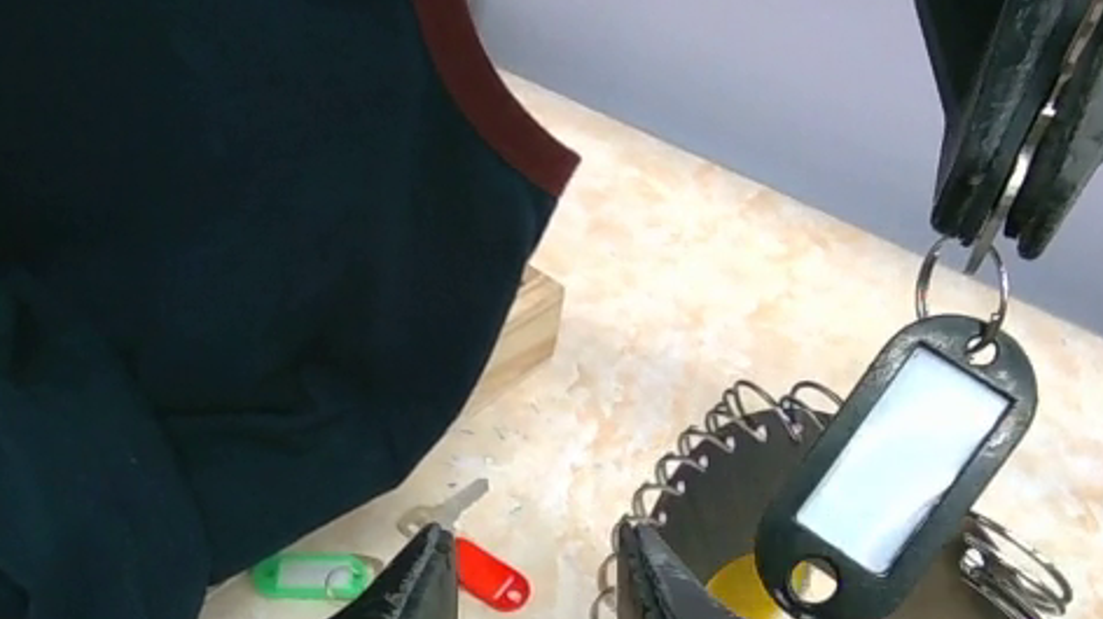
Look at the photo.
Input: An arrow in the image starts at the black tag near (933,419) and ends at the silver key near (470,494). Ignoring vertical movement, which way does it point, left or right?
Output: left
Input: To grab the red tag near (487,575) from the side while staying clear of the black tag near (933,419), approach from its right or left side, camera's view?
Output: left
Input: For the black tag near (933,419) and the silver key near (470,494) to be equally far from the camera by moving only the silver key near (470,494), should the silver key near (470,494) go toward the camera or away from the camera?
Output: toward the camera
